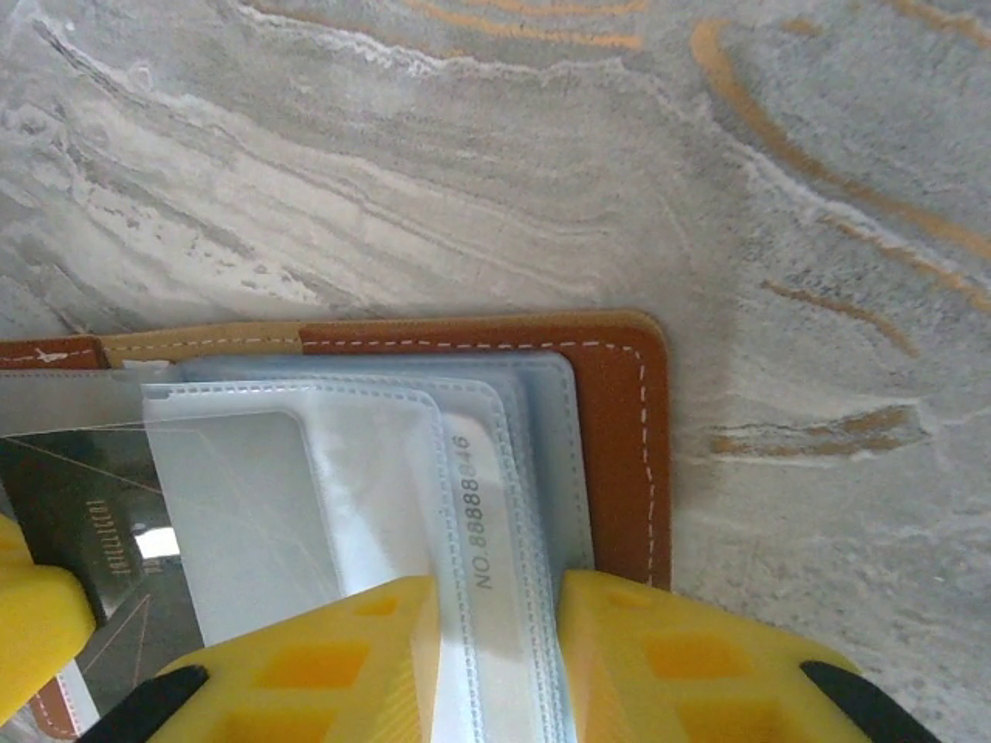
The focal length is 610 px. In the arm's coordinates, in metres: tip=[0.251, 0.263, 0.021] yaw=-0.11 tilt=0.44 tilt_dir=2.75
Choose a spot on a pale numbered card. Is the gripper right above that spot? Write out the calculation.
Pale numbered card: pixel (493, 534)
Where the gripper would land: (504, 601)
Gap right in the picture: about 0.000 m
Gap up in the picture: about 0.015 m
Picture right, in the arm's axes = (cos(yaw), sin(yaw)) = (cos(-0.11), sin(-0.11)) = (0.994, -0.110)
Picture up, in the arm's axes = (-sin(yaw), cos(yaw)) = (0.110, 0.994)
Move = gap right * picture right + gap up * picture up = 0.000 * (0.994, -0.110) + 0.015 * (0.110, 0.994) = (0.002, 0.015) m
Target = tip + move = (0.251, 0.263) + (0.002, 0.015) = (0.253, 0.278) m
Distance to move = sqrt(0.002^2 + 0.015^2) = 0.015 m
Lined up (within 0.02 m)? 0.015 < 0.02, so yes
